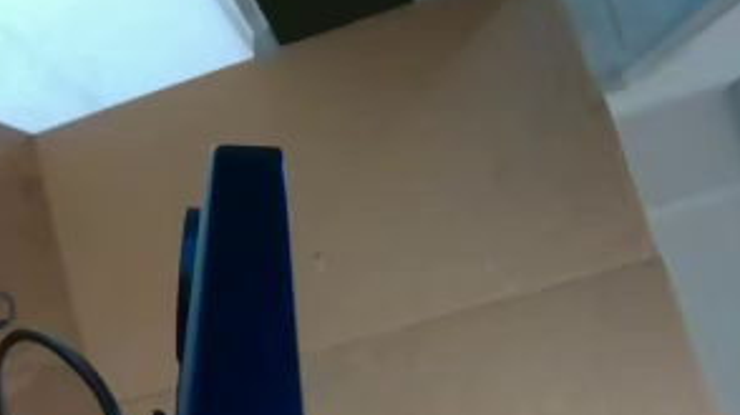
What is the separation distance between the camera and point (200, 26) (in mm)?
932

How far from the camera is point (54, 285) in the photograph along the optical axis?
3.562 feet

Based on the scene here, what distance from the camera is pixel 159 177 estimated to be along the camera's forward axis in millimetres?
1122

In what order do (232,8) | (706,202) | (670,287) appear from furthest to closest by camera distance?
(706,202)
(670,287)
(232,8)

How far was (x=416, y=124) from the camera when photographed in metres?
1.094

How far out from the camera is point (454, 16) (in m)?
1.095

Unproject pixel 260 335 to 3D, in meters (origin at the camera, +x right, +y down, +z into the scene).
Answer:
(-0.012, 0.014, 0.089)

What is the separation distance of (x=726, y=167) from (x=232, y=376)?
149.45 inches

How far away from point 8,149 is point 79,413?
370mm

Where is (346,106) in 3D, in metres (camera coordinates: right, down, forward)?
(-0.037, -0.135, 1.101)

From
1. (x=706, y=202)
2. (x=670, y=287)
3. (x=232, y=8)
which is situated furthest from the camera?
(x=706, y=202)

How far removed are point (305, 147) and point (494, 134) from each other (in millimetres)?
244

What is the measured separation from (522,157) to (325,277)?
0.295 m

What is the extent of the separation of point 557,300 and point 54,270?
0.671 m

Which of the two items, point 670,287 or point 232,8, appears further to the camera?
point 670,287

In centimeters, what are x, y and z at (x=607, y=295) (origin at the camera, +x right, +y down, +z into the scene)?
(28.3, 10.7, 107.3)

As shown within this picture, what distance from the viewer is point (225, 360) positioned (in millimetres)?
85

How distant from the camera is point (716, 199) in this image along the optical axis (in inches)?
141.68

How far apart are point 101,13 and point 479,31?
50.3cm

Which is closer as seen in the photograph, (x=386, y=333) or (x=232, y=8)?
(x=232, y=8)

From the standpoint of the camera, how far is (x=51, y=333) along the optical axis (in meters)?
1.035

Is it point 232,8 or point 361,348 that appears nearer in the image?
point 232,8

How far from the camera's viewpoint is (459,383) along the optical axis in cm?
108.5
